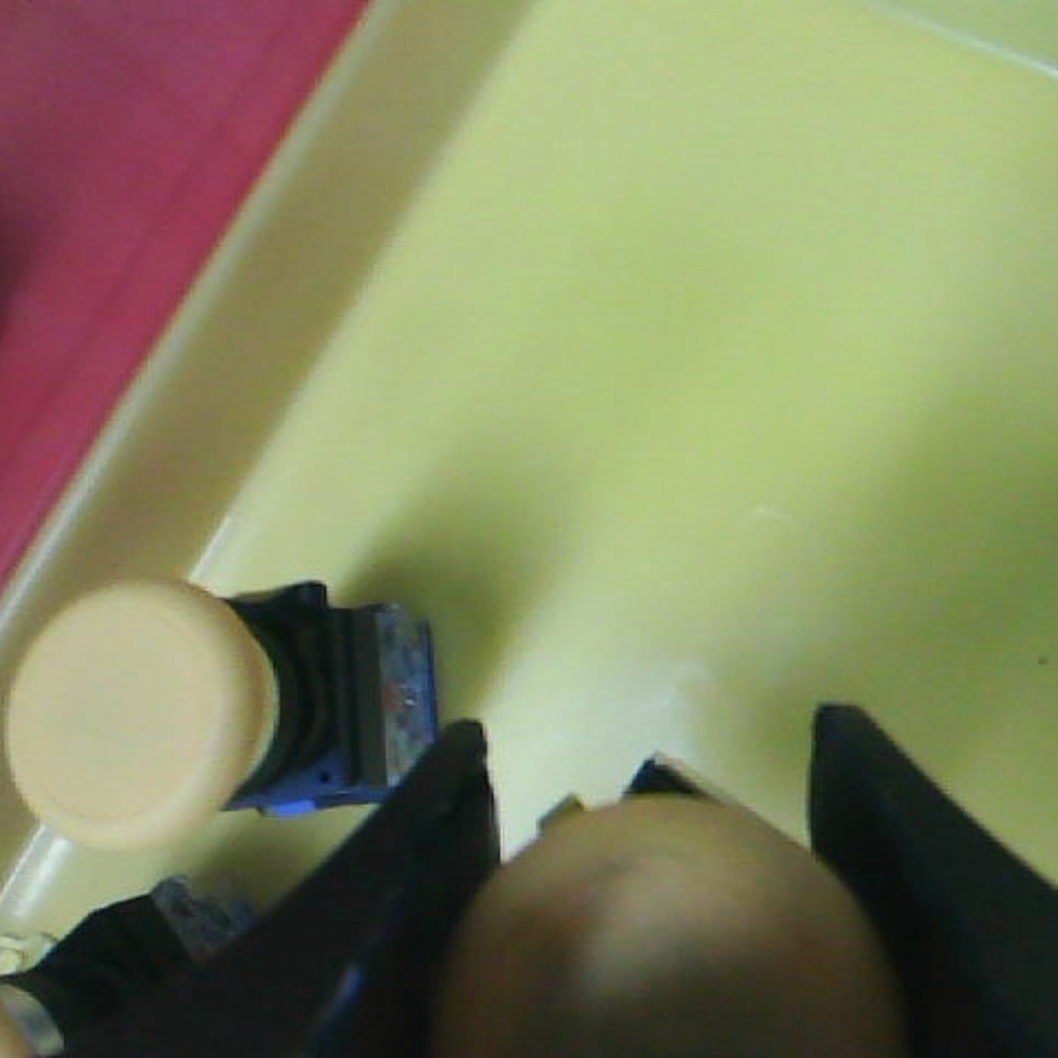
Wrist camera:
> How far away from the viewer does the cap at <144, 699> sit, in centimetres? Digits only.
15.3
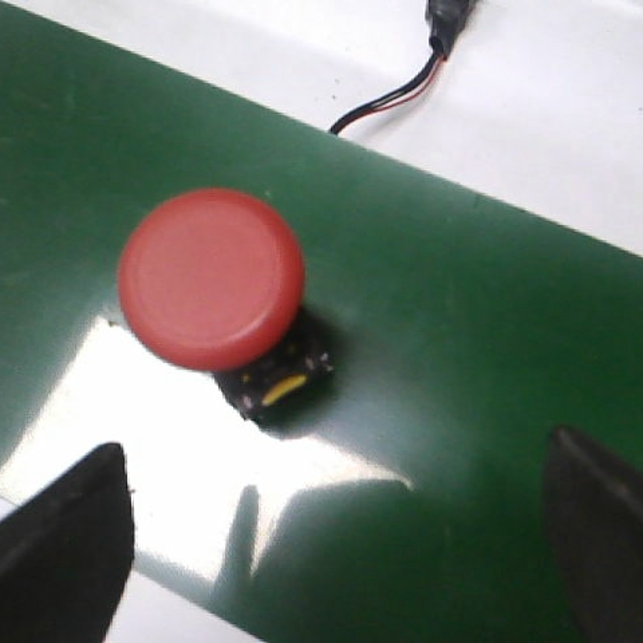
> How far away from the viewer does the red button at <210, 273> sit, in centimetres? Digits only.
13.2
